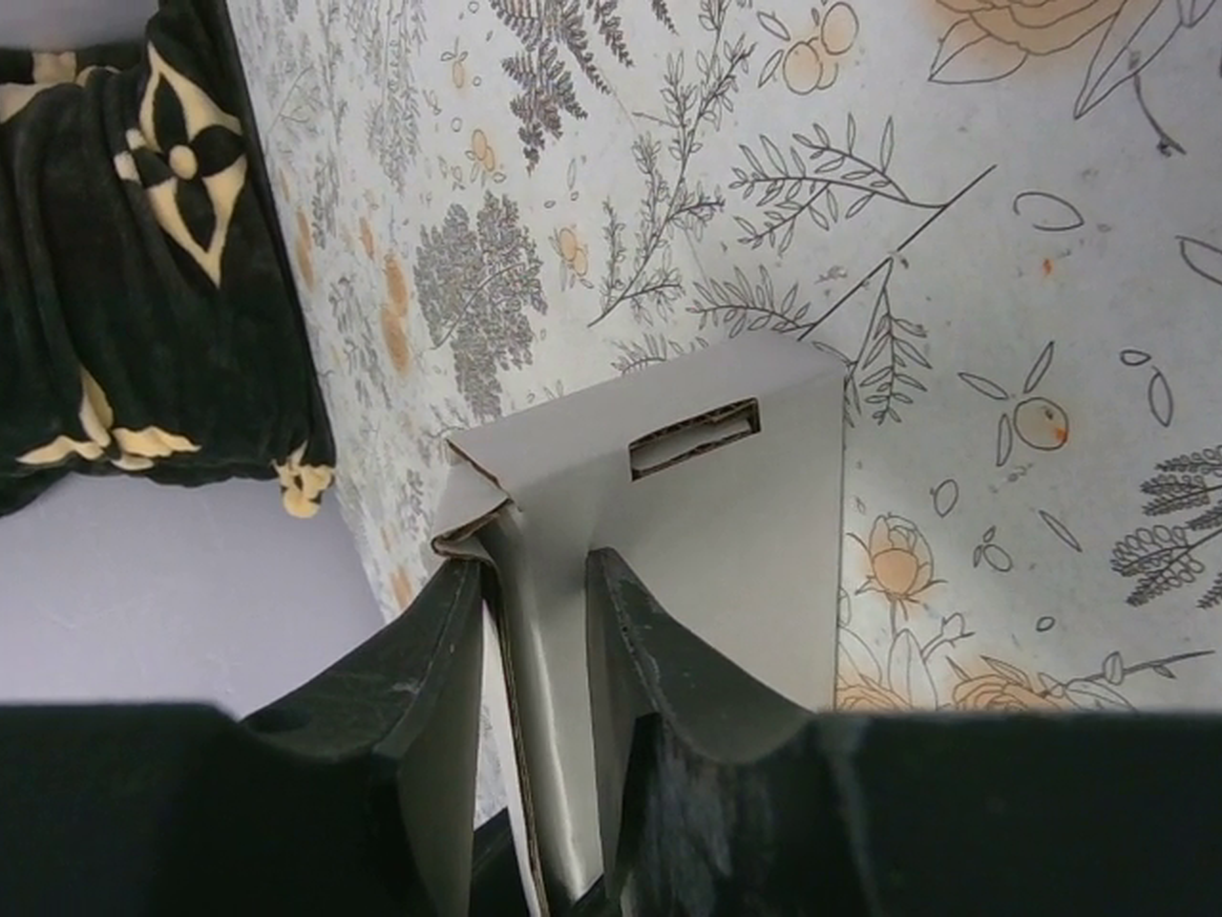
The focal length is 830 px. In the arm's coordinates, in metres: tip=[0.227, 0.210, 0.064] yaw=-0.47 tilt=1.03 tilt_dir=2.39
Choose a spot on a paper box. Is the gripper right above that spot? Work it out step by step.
Paper box: at (671, 467)
Where the gripper would land: (541, 569)
Offset right in the image ≈ 0.003 m
Offset up in the image ≈ 0.014 m
Image right, in the arm's axes = (cos(yaw), sin(yaw)) = (cos(-0.47), sin(-0.47)) = (0.892, -0.453)
Image up, in the arm's axes = (-sin(yaw), cos(yaw)) = (0.453, 0.892)
Move = offset right · image right + offset up · image up = 0.003 · (0.892, -0.453) + 0.014 · (0.453, 0.892) = (0.009, 0.011) m
Target = tip + move = (0.227, 0.210) + (0.009, 0.011) = (0.236, 0.221) m
Length of the move = √(0.009² + 0.011²) = 0.014 m
Lined up (within 0.02 m)? 0.014 < 0.02, so yes
